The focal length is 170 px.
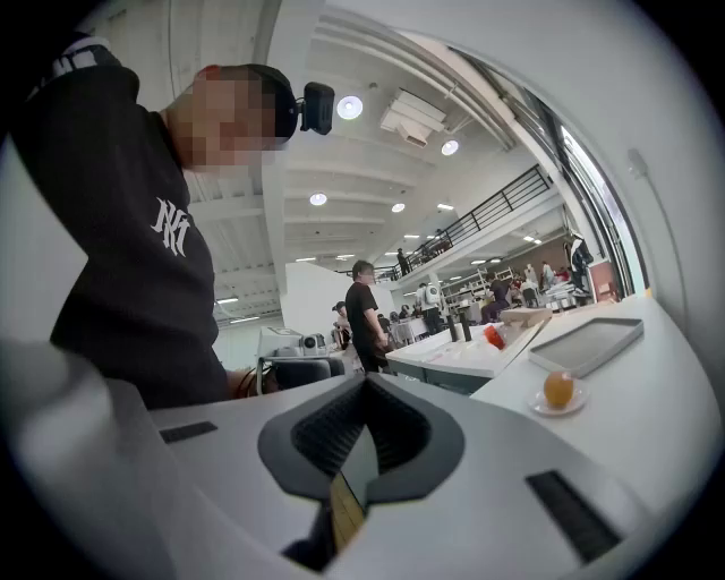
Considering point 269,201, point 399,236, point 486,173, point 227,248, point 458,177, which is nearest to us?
point 269,201

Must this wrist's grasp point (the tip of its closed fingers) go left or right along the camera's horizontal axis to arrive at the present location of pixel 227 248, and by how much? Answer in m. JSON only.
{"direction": "left", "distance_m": 2.115}

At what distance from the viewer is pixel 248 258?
2.614 meters

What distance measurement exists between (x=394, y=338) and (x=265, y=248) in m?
3.578

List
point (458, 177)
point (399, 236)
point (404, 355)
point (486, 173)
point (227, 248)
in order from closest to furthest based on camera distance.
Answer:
point (404, 355), point (227, 248), point (486, 173), point (458, 177), point (399, 236)

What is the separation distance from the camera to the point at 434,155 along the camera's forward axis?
14.732 feet

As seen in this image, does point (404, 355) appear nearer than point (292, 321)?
Yes

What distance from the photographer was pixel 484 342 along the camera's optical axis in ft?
2.873

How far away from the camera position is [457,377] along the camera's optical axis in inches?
24.27

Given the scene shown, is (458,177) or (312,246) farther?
(312,246)

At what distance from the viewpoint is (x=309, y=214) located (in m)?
5.518

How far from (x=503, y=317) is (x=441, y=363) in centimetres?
55.8

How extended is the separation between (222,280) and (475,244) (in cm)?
659.5

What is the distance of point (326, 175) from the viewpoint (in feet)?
14.291

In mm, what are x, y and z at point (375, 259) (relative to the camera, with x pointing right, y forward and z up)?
(450, 7894, 1315)

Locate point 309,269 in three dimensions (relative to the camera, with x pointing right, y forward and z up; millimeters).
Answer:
(-1726, 5079, 584)

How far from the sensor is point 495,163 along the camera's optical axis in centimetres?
367.5

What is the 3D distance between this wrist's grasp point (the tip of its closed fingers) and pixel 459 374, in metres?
0.700

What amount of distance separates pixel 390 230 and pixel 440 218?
6.960 feet

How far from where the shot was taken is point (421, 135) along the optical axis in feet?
11.248

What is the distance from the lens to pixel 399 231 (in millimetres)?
6726

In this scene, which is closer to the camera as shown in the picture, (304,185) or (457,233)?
(304,185)

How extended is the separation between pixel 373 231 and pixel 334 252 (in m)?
1.986

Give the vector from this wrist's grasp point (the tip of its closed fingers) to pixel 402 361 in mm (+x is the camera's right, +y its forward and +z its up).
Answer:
(234, 885, -404)

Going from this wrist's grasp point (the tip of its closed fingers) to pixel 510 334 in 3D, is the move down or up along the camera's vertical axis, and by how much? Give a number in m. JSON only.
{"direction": "down", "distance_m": 0.233}

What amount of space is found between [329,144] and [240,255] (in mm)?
3455

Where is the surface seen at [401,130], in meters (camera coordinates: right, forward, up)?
(0.864, 3.219, 3.818)
